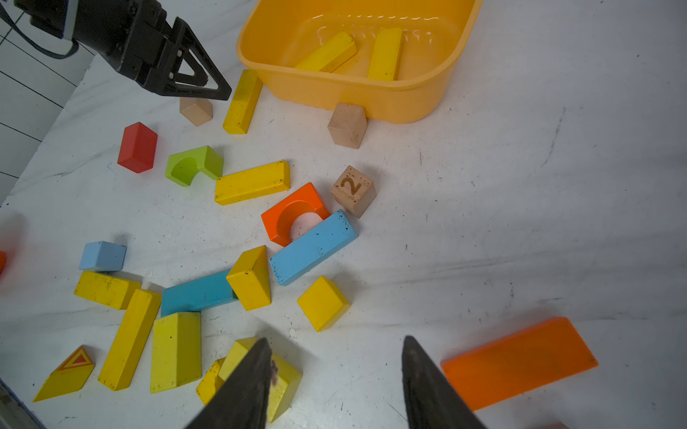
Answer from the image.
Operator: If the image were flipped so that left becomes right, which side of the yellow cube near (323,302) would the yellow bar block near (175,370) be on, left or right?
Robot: right
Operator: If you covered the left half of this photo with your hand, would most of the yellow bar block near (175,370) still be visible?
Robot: no
